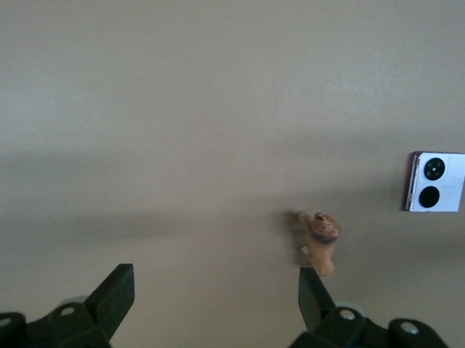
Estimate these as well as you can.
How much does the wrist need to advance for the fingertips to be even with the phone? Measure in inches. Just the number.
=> 9.1
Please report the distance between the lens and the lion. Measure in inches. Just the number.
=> 14.0
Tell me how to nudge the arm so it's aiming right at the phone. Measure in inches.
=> 11.6 right / 1.4 up
